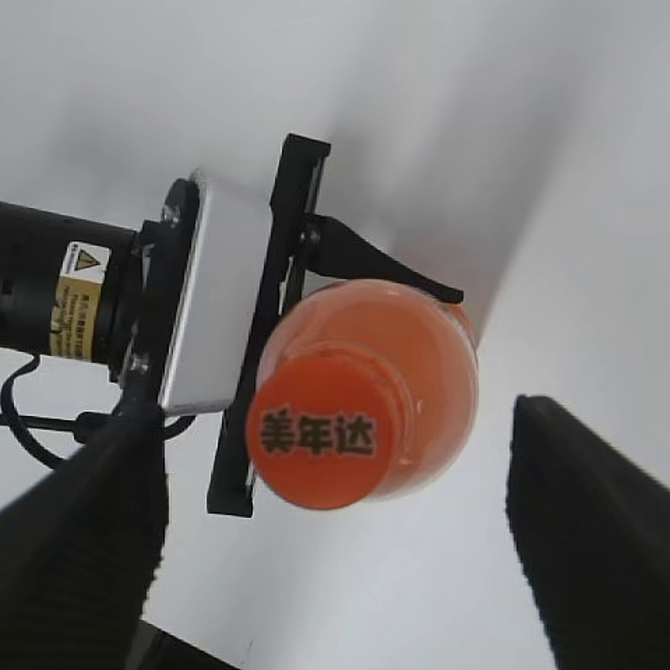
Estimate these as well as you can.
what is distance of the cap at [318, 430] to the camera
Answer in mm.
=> about 127 millimetres
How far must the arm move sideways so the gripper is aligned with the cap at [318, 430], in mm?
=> left: 4 millimetres
